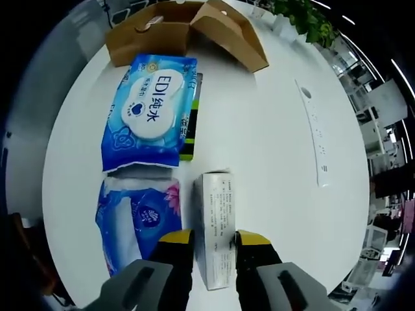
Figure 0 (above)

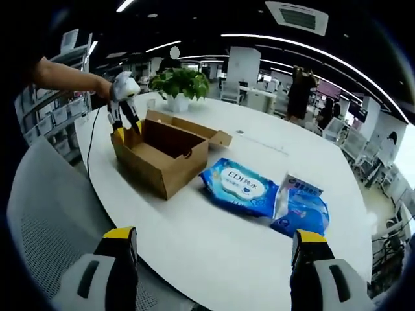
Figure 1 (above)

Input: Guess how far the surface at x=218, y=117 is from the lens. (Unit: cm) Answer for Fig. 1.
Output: 76.7
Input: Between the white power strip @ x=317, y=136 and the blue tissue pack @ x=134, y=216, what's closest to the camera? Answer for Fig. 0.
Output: blue tissue pack
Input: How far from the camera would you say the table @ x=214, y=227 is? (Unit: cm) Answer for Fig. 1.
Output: 25.2
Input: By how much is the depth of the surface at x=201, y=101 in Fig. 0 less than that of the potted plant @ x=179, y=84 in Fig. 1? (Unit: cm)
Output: 47.2
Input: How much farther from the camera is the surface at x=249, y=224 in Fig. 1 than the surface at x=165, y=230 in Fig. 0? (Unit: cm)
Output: 16.1
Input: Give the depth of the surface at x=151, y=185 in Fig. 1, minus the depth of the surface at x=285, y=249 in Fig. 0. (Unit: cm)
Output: 11.4
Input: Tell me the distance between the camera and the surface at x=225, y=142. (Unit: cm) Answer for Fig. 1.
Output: 43.4
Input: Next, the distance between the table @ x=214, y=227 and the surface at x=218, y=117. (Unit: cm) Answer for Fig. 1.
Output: 65.3
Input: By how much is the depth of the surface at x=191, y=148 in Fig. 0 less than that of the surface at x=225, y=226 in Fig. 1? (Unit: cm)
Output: 8.5
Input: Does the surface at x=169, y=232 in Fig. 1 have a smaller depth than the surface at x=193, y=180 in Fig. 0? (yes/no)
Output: no
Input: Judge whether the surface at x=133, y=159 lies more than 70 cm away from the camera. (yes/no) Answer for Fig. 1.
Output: no
